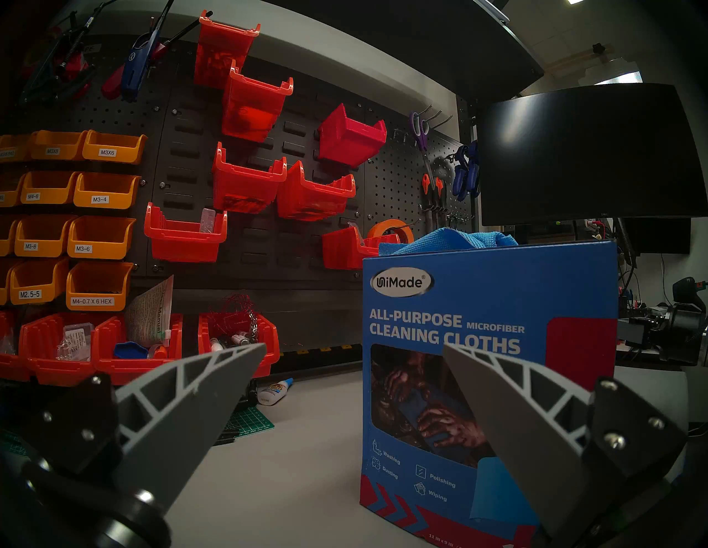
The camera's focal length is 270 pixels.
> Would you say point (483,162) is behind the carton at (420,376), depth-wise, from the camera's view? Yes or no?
Yes
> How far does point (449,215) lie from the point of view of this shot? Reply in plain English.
Relative to the camera, point (449,215) sits at a depth of 832mm.
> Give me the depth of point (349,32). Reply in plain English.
The depth at point (349,32) is 639mm.
